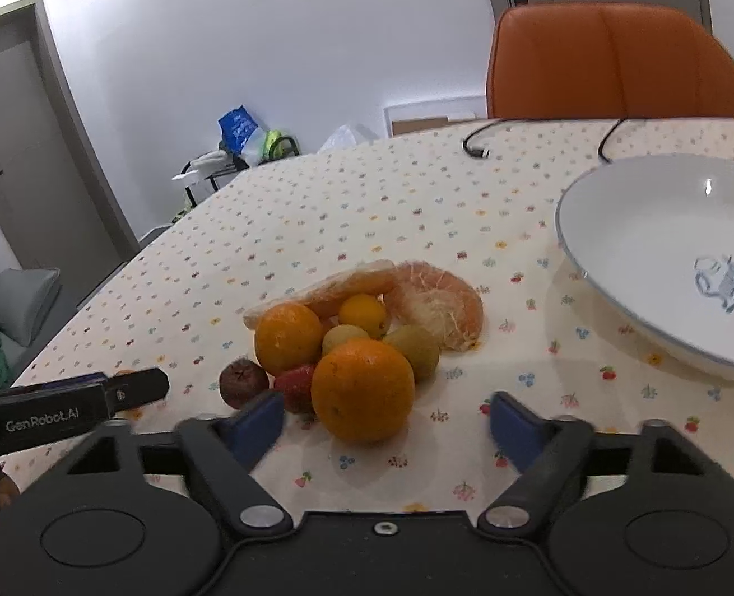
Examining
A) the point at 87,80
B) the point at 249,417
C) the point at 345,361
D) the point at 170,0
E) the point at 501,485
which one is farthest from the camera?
the point at 87,80

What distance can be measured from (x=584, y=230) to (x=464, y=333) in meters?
0.086

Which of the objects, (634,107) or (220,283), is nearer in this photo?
(220,283)

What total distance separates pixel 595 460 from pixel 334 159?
47.9 cm

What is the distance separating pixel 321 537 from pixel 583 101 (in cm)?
62.2

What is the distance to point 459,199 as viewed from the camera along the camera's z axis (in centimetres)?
32.0

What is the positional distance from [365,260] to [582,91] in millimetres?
455

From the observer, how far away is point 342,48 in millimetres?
1519

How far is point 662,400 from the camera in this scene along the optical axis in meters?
0.137

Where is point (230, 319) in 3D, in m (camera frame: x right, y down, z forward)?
(-0.093, 0.015, 0.272)

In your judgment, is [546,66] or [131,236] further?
[131,236]

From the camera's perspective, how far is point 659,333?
0.392 feet

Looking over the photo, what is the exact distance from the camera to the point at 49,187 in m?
1.965

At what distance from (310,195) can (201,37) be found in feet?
6.072

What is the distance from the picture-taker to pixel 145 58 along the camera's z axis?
5.866 feet

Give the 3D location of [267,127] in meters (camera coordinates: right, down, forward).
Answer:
(-0.488, -0.820, 1.870)

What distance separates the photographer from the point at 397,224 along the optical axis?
0.313 meters

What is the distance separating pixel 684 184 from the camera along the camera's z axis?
21.3 centimetres

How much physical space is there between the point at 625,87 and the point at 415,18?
46.37 inches

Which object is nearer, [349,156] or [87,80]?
[349,156]

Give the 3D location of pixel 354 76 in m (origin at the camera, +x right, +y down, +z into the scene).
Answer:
(-0.061, -0.933, 1.589)

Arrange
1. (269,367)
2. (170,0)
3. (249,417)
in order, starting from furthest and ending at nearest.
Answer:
1. (170,0)
2. (269,367)
3. (249,417)

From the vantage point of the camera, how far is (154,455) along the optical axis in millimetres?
78
